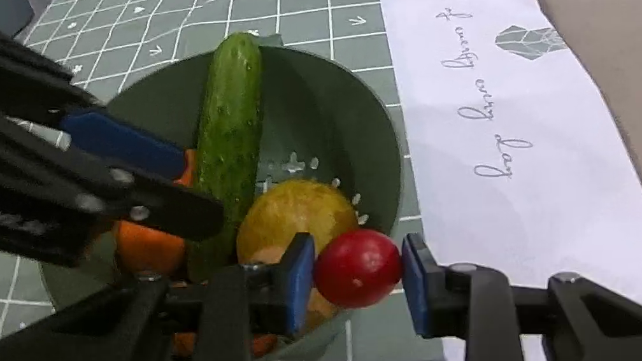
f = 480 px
Query: Treated as a south-up map, would the white runner at pixel (469,60) lie to the north of the small red fruit at pixel (358,268)? Return JSON.
Result: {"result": "no"}
Query: For someone standing across from the camera and looking straight back at it, is the small red fruit at pixel (358,268) to the left or right of the white runner at pixel (469,60)? Return JSON.
Result: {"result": "right"}
Query: From the camera's view, can you rule out the white runner at pixel (469,60) being to the left of the cucumber at pixel (230,142)? Return JSON.
Result: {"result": "yes"}
Query: If the camera image were flipped horizontally, on which side of the small red fruit at pixel (358,268) would the cucumber at pixel (230,142) appear, right or left? Return JSON.
Result: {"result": "right"}
Query: Pulling a blind down over this picture from the top, which disappears first: the white runner at pixel (469,60) or the yellow fruit at pixel (297,219)? Return JSON.
Result: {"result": "the white runner"}
